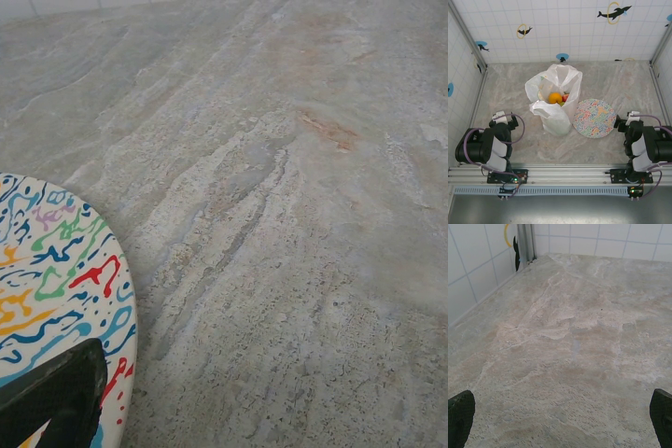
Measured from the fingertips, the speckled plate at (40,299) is eleven centimetres away.
